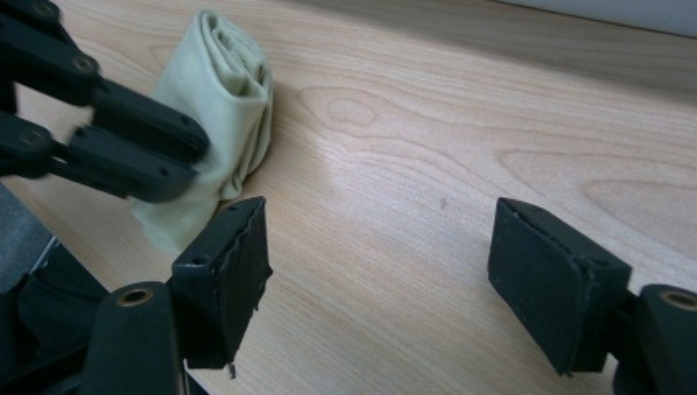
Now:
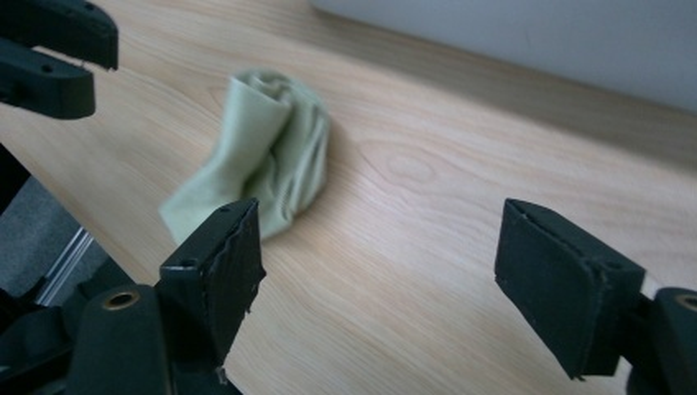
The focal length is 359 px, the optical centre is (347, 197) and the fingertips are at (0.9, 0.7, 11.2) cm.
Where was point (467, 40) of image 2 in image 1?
out of view
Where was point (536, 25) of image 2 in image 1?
out of view
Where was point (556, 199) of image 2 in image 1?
[502, 132]
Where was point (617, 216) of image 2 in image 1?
[565, 145]
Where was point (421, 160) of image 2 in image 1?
[363, 103]
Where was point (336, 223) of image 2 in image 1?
[275, 176]
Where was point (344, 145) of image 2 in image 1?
[283, 94]
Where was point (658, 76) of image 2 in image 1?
out of view
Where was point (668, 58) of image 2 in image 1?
out of view
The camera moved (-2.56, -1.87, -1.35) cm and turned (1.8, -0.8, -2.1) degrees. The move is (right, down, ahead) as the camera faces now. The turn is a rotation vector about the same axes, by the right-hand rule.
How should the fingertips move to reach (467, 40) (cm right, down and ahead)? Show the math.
Same point in image 1: out of view, so can't triangulate
Depth: about 17.3 cm
Right of the camera = (x - centre x) * depth / focal length = (467 - 347) * 17.3 / 359 = 5.8 cm
Down from the camera = (y - centre y) * depth / focal length = (40 - 197) * 17.3 / 359 = -7.6 cm
From the fingertips = (right, down, depth) - fingertips = (5.8, -7.6, 17.3) - (0.9, 0.7, 11.2) = (4.9, -8.3, 6.1) cm
Between the fingers? no
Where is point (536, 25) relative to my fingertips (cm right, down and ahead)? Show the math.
Same point in image 1: out of view, so can't triangulate
Depth: about 14.0 cm
Right of the camera: about 7.5 cm
Down from the camera: about -6.8 cm
From the fingertips = (right, down, depth) - fingertips = (7.5, -6.8, 14.0) - (0.9, 0.7, 11.2) = (6.6, -7.5, 2.8) cm
Between the fingers? no
